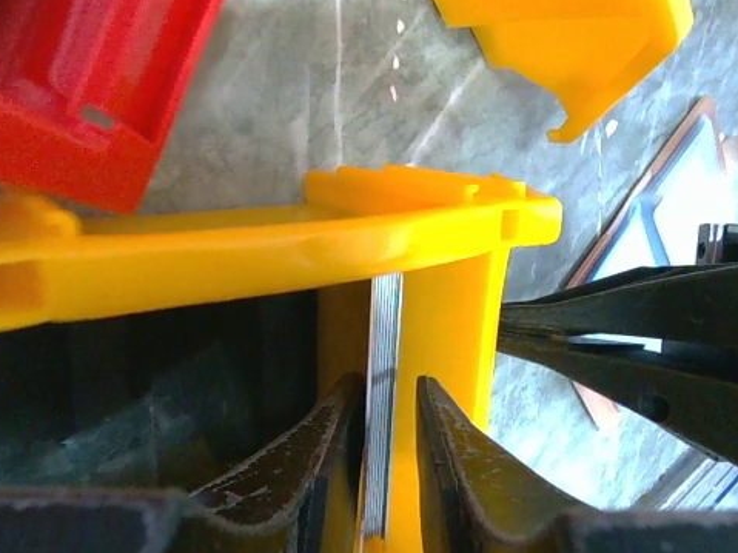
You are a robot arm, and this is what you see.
Q1. How far is point (128,341) from me, looking through this camera?
A1. Around 15.7 centimetres

Q2. How far is point (59,304) from me, looking through this camera?
A2. Around 7.6 centimetres

Q3. How far is point (635,254) from me, looking through this camera?
A3. Around 28.9 centimetres

Q4. How far is point (569,88) from me, looking through this camera?
A4. Around 18.8 centimetres

Q5. How far is point (211,48) from me, looking through this camera?
A5. Around 15.7 centimetres

Q6. How far is point (691,164) from me, looking through this camera?
A6. Around 29.7 centimetres

